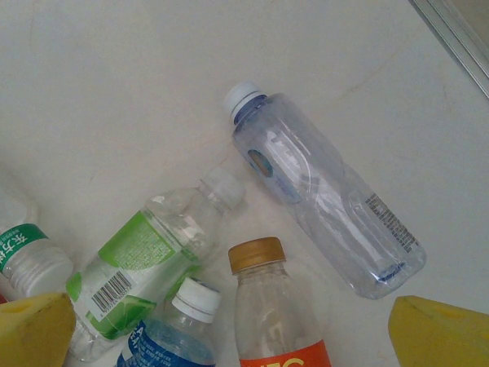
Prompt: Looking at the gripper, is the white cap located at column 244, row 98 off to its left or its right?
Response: Right

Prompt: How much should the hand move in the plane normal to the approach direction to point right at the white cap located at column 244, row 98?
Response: 1.1 cm right, 2.9 cm up

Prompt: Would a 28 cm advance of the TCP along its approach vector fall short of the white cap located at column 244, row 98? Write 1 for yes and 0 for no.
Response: 0

